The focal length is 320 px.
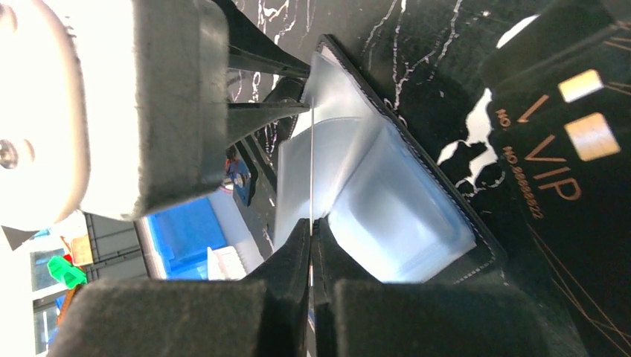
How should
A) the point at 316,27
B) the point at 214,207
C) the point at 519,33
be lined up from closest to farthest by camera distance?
1. the point at 519,33
2. the point at 316,27
3. the point at 214,207

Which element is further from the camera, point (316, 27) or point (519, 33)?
point (316, 27)

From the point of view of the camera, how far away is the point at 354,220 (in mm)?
197

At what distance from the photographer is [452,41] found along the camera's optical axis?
0.424 ft

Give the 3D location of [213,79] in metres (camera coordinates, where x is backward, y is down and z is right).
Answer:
(-0.063, -0.020, -0.020)

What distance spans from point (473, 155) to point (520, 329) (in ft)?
0.382

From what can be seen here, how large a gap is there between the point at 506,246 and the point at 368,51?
115 millimetres

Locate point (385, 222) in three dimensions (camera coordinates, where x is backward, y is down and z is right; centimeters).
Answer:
(-17.6, 2.2, 3.8)

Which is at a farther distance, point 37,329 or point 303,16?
point 37,329

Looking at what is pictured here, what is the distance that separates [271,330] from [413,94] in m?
0.135

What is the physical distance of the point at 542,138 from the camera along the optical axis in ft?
0.313

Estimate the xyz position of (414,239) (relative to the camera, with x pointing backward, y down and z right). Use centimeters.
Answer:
(-16.2, 2.9, 4.9)

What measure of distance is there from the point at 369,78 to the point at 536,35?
3.56 inches

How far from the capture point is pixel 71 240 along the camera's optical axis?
2156 millimetres

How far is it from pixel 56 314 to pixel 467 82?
2930 millimetres

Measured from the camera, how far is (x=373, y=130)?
17.1 centimetres

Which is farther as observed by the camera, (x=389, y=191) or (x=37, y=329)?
(x=37, y=329)

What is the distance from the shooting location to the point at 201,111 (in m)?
0.061

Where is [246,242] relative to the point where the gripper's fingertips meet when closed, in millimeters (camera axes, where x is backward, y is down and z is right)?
(-329, 70, -101)

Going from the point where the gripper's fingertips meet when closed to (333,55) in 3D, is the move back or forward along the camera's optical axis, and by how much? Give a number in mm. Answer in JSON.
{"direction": "forward", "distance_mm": 41}

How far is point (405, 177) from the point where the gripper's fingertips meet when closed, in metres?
0.052

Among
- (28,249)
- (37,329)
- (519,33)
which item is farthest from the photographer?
(28,249)

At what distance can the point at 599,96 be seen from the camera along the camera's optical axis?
0.082 meters

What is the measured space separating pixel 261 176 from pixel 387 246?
0.217 meters

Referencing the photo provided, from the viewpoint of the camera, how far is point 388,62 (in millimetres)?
161

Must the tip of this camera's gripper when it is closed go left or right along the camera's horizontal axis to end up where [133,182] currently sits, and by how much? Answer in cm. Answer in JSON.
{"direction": "left", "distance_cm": 2.7}

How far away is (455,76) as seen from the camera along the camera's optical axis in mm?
132
